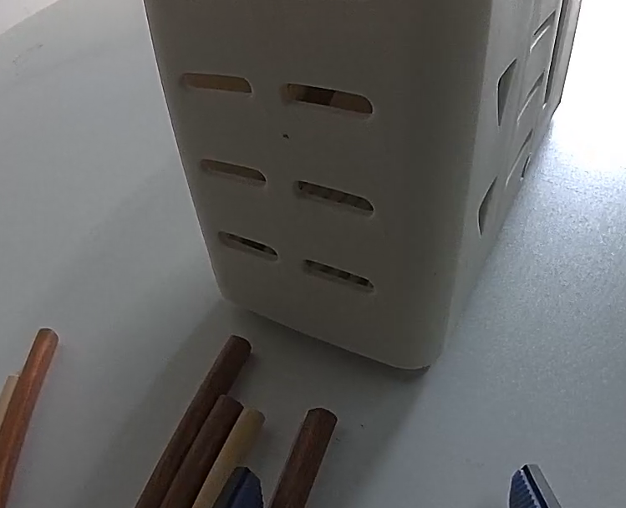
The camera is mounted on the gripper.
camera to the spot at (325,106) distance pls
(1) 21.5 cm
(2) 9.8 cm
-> 2
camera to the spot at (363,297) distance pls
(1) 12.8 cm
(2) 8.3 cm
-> 1
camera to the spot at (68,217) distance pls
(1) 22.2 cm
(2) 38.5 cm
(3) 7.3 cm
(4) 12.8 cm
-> 1
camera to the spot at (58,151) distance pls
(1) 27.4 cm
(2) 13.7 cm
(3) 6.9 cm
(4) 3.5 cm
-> 1
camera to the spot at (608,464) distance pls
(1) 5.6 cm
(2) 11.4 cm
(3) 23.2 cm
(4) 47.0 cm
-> 2
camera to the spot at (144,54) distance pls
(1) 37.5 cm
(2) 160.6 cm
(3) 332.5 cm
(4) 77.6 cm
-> 1
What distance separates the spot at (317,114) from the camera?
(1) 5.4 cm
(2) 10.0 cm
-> 2
